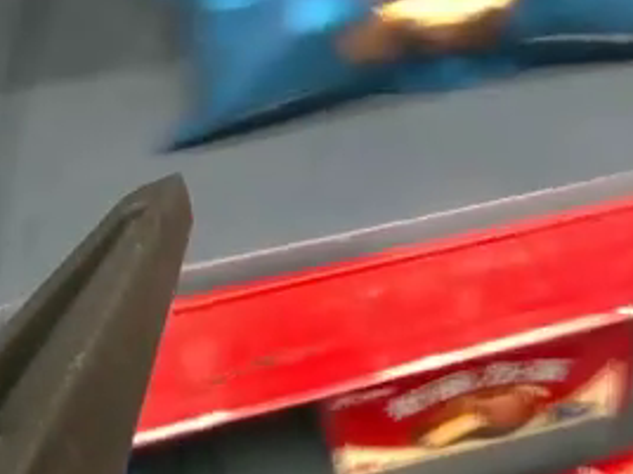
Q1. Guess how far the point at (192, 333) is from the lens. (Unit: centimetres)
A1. ~24.1 centimetres

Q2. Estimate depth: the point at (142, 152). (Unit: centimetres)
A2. ~29.5 centimetres

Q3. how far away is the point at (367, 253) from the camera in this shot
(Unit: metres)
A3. ~0.244 metres

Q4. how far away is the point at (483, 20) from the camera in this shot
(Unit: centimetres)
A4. ~27.4 centimetres

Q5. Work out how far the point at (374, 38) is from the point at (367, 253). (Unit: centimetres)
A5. ~8.4 centimetres

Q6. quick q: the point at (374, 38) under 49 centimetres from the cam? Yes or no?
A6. yes

